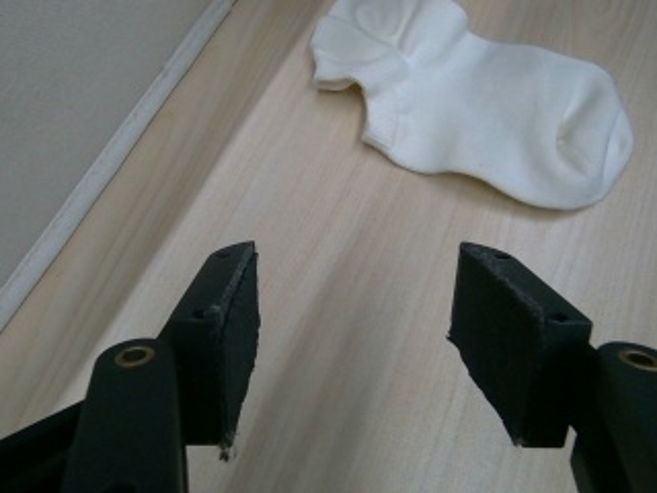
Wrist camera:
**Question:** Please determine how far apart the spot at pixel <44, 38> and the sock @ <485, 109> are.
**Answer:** 0.173m

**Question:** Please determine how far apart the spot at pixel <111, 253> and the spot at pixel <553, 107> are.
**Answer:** 0.203m

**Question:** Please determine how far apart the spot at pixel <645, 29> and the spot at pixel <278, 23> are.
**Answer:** 0.187m

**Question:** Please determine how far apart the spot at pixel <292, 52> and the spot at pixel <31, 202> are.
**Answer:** 0.131m

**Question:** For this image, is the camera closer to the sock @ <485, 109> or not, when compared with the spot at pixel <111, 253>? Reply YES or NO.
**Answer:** NO

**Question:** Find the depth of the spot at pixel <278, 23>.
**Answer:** 0.219m

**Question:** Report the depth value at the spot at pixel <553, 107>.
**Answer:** 0.206m

